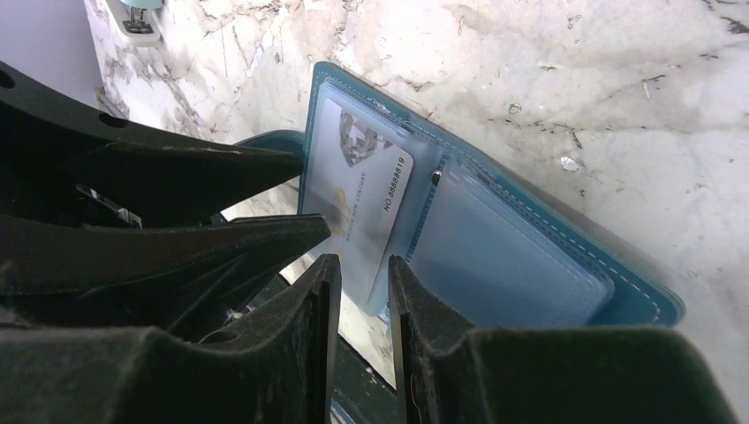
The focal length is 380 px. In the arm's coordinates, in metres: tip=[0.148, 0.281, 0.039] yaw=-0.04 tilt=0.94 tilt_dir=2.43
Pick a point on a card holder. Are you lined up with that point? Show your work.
Card holder: pixel (510, 265)
Spot straight below the gripper: (396, 249)
Gap right in the image ≈ 0.054 m
Gap up in the image ≈ 0.015 m, after correcting for the viewing angle (in raw pixels, the point is below the landing spot)
Image right, in the arm's axes = (cos(yaw), sin(yaw)) = (cos(-0.04), sin(-0.04)) = (0.999, -0.040)
Image up, in the arm's axes = (-sin(yaw), cos(yaw)) = (0.040, 0.999)
Move = gap right * image right + gap up * image up = 0.054 * (0.999, -0.040) + 0.015 * (0.040, 0.999) = (0.055, 0.013) m
New position = tip + move = (0.148, 0.281) + (0.055, 0.013) = (0.203, 0.294) m
Length of the move = sqrt(0.055^2 + 0.013^2) = 0.057 m
Lined up (within 0.02 m)? 0.057 >= 0.02, so no
